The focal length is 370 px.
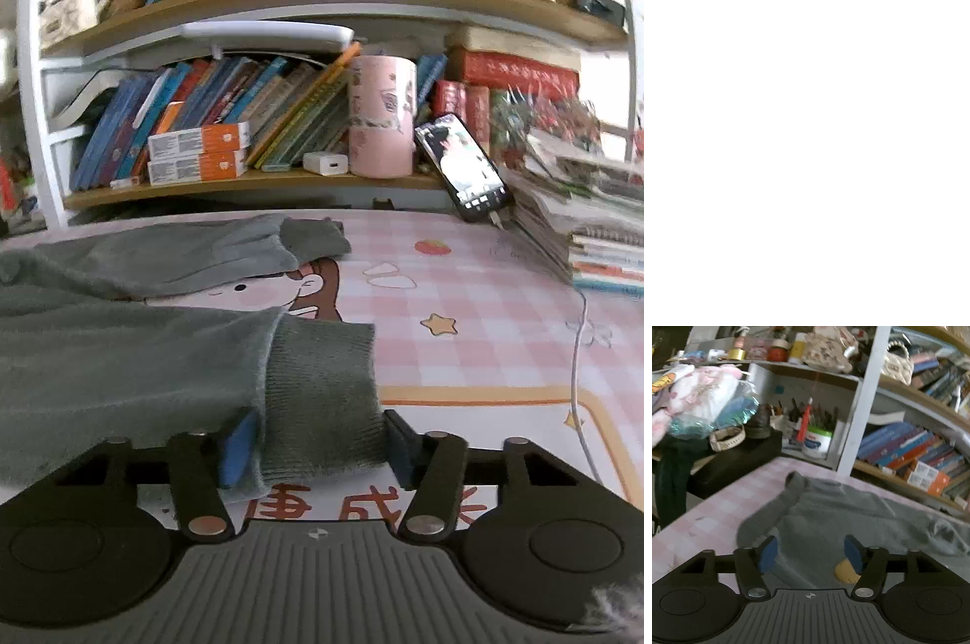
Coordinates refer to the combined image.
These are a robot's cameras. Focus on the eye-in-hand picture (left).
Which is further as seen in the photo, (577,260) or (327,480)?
(577,260)

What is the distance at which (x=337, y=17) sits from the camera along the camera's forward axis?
43.9 cm

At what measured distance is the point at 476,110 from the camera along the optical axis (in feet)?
1.564

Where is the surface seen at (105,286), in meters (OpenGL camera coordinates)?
(-0.175, 0.030, -0.262)

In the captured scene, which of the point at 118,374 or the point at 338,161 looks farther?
the point at 338,161

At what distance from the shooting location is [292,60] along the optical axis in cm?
44.1

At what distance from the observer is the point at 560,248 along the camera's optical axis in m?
0.293

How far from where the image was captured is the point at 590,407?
168 mm

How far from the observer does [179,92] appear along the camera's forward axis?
46.6 centimetres

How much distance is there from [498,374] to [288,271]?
0.187 metres

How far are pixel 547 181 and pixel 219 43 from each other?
0.431 meters

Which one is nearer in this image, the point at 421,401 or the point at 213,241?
the point at 421,401

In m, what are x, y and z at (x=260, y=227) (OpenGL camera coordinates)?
(-0.056, 0.085, -0.325)

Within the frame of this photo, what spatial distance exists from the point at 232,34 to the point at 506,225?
0.410m

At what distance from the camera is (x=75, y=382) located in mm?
185

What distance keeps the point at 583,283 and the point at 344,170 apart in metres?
0.328

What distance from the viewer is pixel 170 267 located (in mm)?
300
